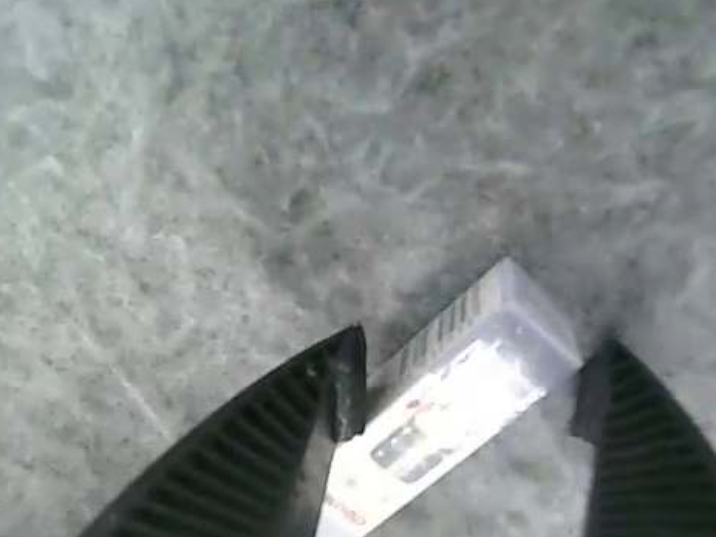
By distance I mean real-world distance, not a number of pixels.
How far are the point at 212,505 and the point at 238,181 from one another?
55 mm

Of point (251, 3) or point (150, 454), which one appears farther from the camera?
point (150, 454)

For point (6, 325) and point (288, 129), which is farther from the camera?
point (6, 325)

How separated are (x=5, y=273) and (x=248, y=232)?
0.052 metres

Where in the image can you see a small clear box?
(443,409)

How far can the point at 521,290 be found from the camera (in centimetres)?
10.6

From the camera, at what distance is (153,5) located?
115 mm

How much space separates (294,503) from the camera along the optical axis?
95mm

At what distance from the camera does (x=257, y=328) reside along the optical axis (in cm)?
13.2

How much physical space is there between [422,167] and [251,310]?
0.043 metres

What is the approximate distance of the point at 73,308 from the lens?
142 millimetres

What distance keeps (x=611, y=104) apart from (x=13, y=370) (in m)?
0.128

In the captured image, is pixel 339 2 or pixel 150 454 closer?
pixel 339 2

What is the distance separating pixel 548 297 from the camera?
11.4cm

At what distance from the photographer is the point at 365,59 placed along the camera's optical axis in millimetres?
109

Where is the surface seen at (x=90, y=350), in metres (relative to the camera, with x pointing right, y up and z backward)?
(-0.053, -0.016, -0.145)

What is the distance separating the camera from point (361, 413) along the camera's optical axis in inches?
4.59

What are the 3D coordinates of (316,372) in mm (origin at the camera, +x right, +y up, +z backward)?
(-7, -17, -115)
